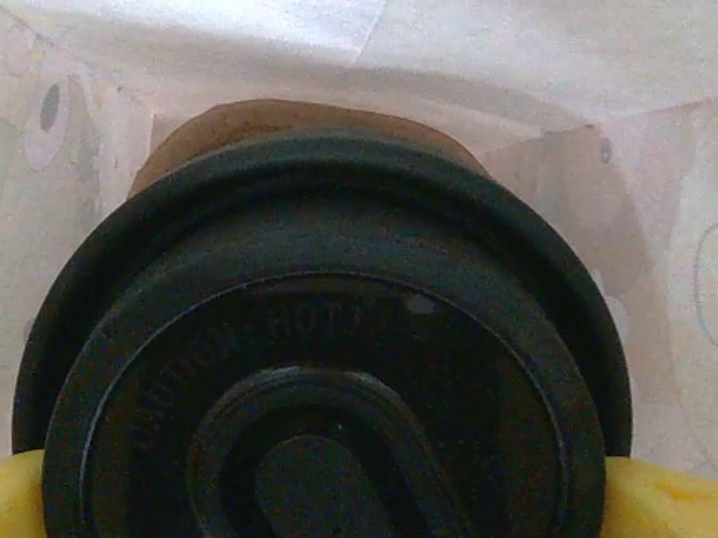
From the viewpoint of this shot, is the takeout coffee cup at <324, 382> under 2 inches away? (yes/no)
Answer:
No
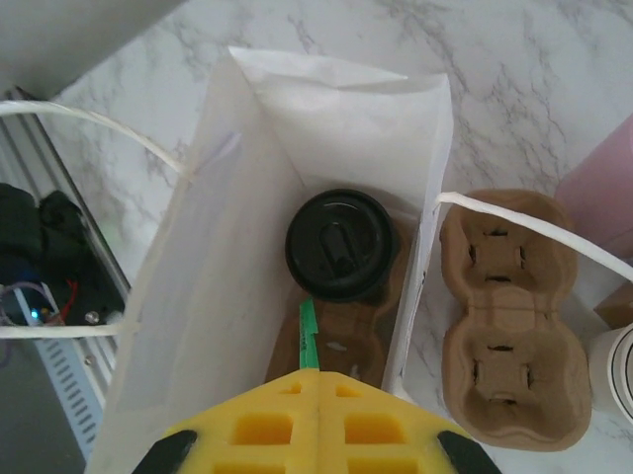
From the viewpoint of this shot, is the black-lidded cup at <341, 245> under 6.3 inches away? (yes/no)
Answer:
No
